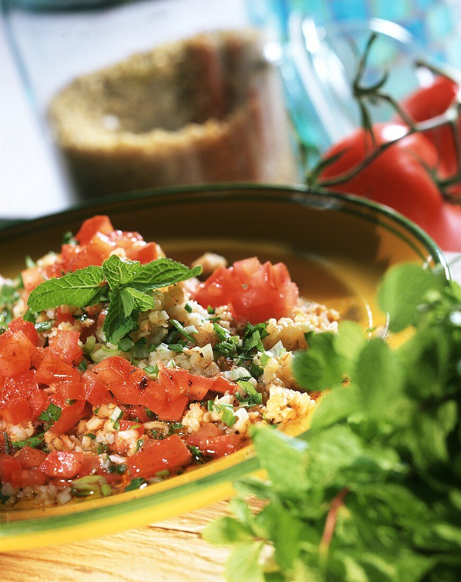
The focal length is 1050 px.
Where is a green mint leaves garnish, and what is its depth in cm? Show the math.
Position in the image: (119, 286)
Edges: (27, 302), (199, 273)
Size in the image = √((199 - 27)² + (302 - 273)²) = 174 px
Real size ≈ 7.2 cm
Depth = focal length · real size / size in the image = 1050 · 7.2 / 174 = 43.4 cm
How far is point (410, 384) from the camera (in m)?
0.300
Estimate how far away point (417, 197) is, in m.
0.592
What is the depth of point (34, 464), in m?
0.406
